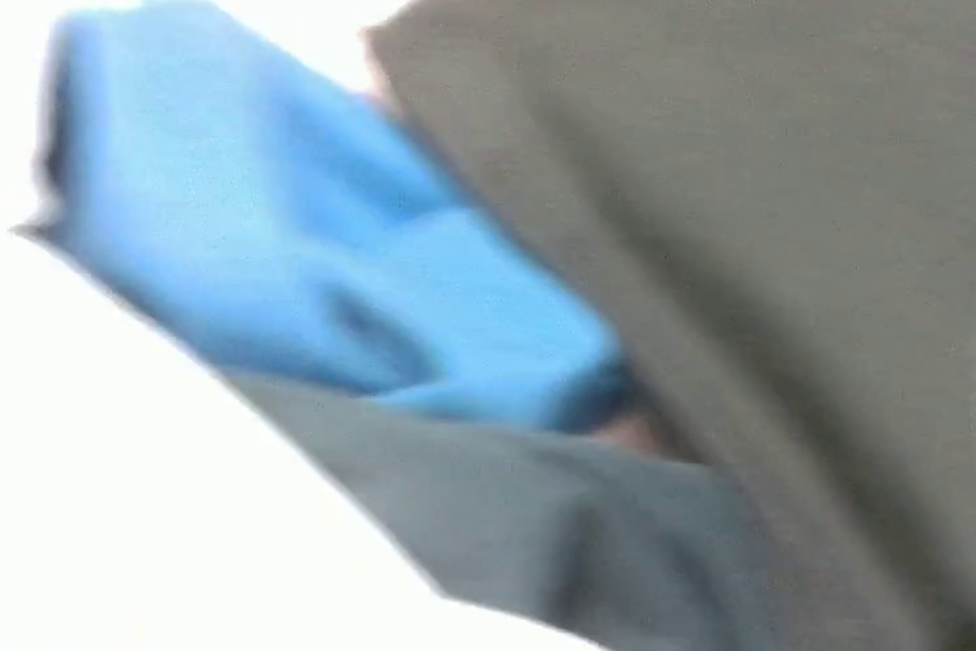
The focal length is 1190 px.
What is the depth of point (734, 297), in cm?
23.9
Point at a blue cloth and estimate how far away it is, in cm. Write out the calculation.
Position in the image: (266, 217)
Edges: (58, 61), (553, 428)
Span in the image = sqrt((553 - 58)**2 + (428 - 61)**2) = 616 px
Real span ~ 10.0 cm
Distance from the camera = focal length * real span / span in the image = 1190 * 10.0 / 616 = 19.3 cm
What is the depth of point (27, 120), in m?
0.173
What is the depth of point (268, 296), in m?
0.184
